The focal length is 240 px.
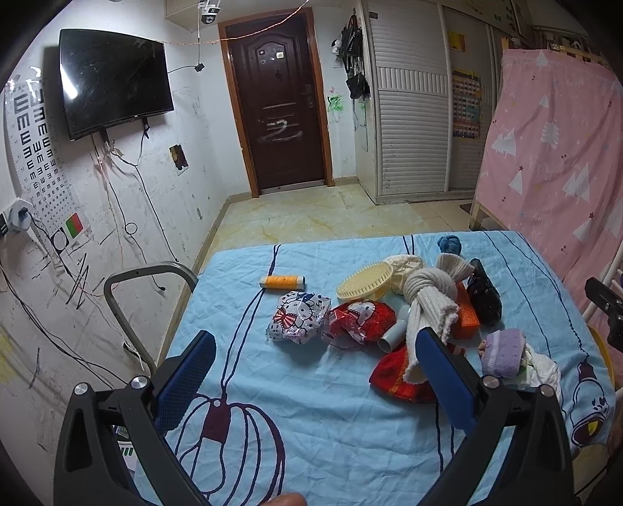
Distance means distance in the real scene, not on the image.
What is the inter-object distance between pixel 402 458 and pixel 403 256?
220 mm

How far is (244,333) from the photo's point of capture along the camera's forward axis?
10.07 inches

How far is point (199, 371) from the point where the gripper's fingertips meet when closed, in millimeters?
66

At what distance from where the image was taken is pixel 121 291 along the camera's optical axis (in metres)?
0.785

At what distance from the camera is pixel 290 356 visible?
0.228 metres

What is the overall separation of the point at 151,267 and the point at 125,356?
635 mm

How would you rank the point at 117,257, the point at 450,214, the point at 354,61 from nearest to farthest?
1. the point at 117,257
2. the point at 354,61
3. the point at 450,214

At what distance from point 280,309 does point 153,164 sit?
1.382m

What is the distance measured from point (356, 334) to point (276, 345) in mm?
84

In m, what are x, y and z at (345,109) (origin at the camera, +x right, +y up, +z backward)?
(0.320, 1.535, -1.992)

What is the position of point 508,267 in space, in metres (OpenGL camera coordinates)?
(0.301, -0.003, -0.278)

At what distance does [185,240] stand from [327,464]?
63.55 inches

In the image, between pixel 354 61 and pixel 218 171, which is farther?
pixel 218 171

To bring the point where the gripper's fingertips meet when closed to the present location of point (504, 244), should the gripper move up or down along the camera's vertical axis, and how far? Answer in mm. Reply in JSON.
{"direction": "up", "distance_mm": 71}

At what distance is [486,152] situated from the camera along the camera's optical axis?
47.91 inches

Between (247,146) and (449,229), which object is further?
(247,146)

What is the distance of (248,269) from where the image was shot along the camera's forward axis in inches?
13.45

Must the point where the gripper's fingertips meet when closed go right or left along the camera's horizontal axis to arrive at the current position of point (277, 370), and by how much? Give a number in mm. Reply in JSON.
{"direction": "left", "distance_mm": 35}

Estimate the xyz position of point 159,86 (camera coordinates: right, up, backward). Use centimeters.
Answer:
(-93.1, 108.4, -91.7)

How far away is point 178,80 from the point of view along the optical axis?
123.5cm

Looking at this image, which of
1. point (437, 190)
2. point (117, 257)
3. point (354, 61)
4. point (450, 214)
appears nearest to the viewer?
point (117, 257)

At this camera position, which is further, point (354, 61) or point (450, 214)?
point (450, 214)

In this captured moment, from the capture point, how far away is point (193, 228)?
1598 millimetres

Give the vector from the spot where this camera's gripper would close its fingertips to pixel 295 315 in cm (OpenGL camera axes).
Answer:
(-1.7, -1.4, -10.1)

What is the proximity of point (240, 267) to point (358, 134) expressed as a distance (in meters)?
2.130

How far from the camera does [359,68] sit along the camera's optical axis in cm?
137.8

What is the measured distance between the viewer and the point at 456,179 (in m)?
1.946
